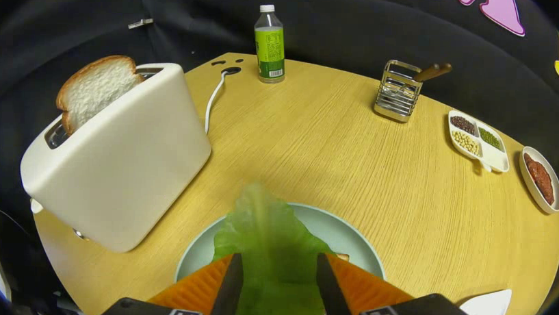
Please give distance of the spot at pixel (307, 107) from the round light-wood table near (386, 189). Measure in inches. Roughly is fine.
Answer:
9
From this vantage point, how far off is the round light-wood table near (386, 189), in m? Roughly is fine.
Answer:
0.27
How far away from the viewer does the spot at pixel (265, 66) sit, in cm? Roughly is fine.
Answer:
47
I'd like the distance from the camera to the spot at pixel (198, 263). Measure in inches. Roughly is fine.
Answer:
8
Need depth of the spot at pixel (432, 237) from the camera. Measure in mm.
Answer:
212
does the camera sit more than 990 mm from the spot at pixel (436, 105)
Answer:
No
